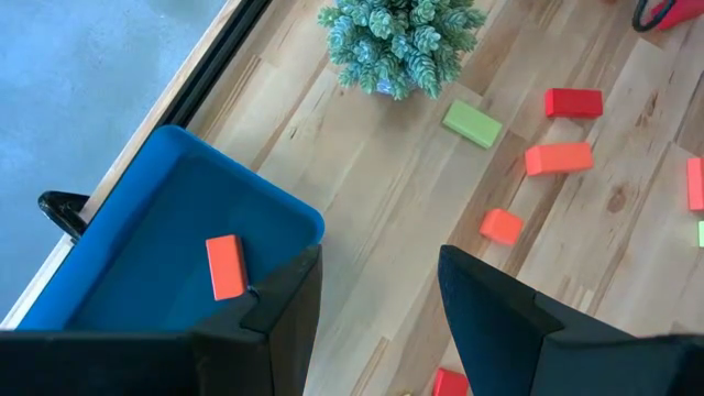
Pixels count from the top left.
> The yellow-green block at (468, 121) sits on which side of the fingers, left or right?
right
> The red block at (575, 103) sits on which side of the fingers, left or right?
right
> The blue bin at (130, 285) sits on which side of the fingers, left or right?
left
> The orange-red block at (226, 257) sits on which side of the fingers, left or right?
left
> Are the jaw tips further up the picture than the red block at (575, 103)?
no
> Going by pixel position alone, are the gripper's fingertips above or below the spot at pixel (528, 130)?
below
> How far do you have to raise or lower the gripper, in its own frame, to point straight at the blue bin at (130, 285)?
6.2 inches down
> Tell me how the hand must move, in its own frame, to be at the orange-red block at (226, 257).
5.5 inches left; 4.7 inches down; 8.5 inches forward
